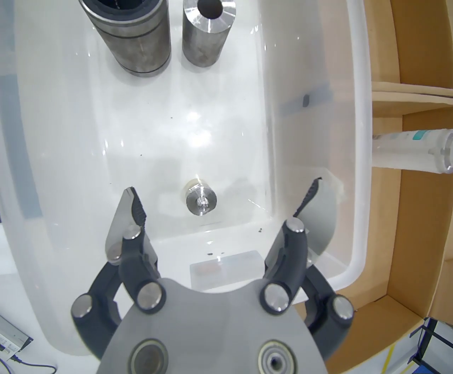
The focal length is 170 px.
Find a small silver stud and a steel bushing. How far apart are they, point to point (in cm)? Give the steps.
Small silver stud: at (200, 201), depth: about 13.3 cm
Steel bushing: at (207, 32), depth: about 11.5 cm
Gap in the image plane: about 12.2 cm
Depth gap = 13.3 - 11.5 = 1.8 cm
Distance = sqrt(gap in the image plane^2 + depth gap^2) = sqrt(12.2^2 + 1.8^2) = 12.3 cm
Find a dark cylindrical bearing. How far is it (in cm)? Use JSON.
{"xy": [133, 35], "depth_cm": 9.8}
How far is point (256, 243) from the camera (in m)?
0.204
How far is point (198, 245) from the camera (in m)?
0.189
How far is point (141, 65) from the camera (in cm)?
13.5
